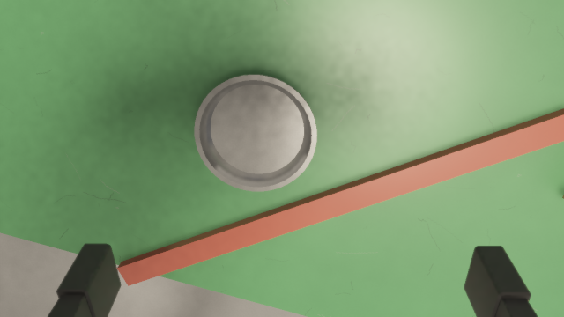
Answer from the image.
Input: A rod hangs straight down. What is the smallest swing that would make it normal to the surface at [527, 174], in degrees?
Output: 0 deg
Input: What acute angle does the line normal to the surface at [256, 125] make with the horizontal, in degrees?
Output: 90 deg
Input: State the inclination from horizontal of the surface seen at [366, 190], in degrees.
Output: 0 deg
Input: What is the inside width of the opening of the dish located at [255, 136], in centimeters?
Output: 6.0 centimeters
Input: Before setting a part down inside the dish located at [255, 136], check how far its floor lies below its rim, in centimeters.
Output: 0.9 centimeters
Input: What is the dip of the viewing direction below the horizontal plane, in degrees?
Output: 68 deg
